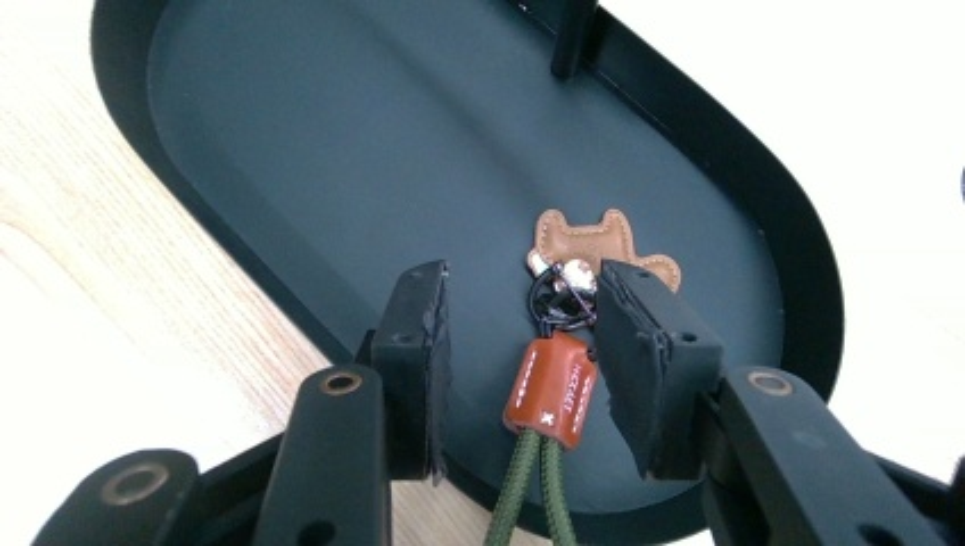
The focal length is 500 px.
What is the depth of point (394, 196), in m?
0.20
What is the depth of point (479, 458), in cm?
17.6
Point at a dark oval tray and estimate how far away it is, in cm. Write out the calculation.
Pixel: (363, 130)
Endpoints: (319, 343), (630, 33)
Size in the image = √((630 − 319)² + (343 − 33)²) = 439 px
Actual size ≈ 16.2 cm
Depth = focal length × actual size ÷ size in the image = 500 × 16.2 ÷ 439 = 18.5 cm
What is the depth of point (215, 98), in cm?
20.3
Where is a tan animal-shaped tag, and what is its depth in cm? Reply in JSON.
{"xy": [590, 244], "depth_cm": 18.9}
